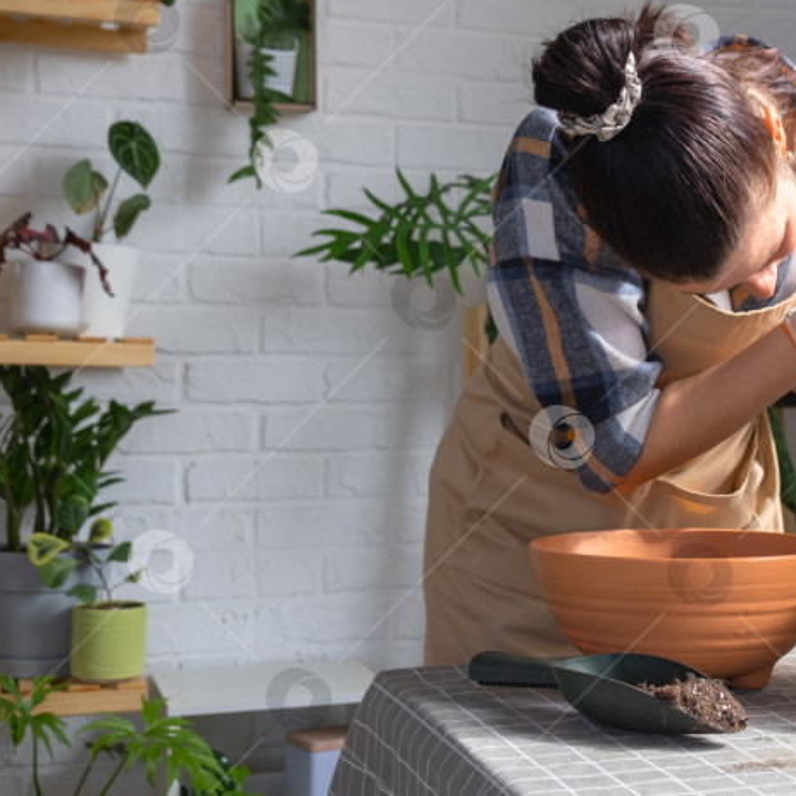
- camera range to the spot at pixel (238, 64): 11.1 feet.
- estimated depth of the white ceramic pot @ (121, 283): 10.5 feet.
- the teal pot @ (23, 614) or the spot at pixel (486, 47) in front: The teal pot @ (23, 614).
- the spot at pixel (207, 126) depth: 11.2 feet.
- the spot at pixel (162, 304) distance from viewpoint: 11.1 feet.
